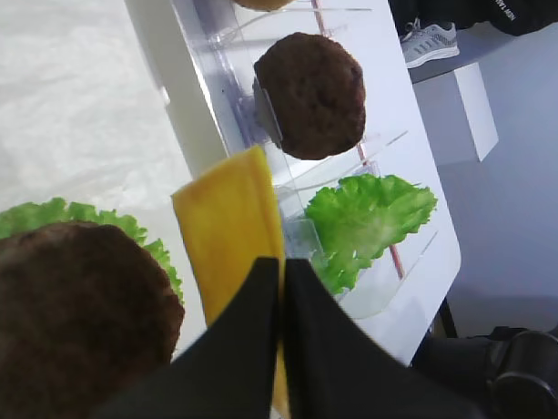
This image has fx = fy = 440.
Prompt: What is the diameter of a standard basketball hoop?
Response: 18 inches, about 46 cm

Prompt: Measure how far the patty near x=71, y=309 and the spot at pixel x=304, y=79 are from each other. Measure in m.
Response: Close to 0.203 metres.

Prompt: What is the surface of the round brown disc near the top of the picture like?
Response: Its surface looks rough and bumpy, with a mottled dark brown colour.

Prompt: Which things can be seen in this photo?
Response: Brown patties, green lettuce, a yellow slice, clear bins, a white table, a shoe and a dark gripper

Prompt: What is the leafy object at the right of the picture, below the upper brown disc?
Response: It is a piece of green lettuce with frilly edges.

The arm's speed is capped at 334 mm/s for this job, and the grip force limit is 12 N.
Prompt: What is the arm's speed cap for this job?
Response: The arm's speed cap is 334 mm/s.

